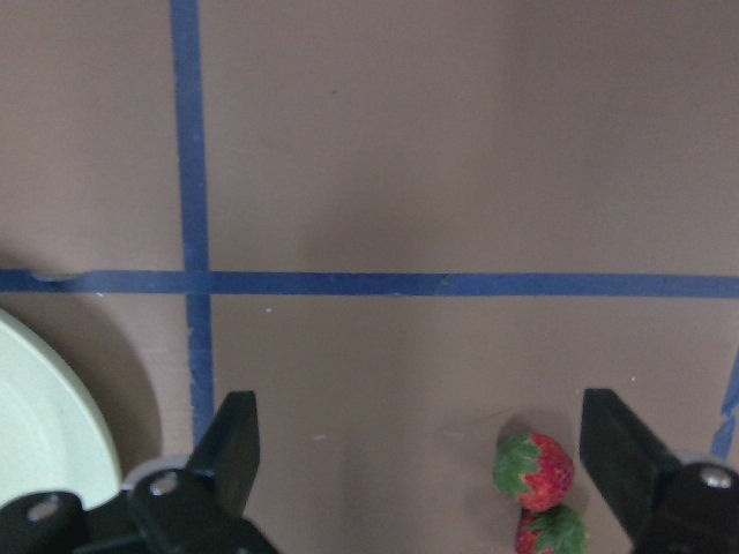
* **jaws-to-plate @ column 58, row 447 translation:** Left by 145 millimetres, then down by 45 millimetres, then forward by 52 millimetres
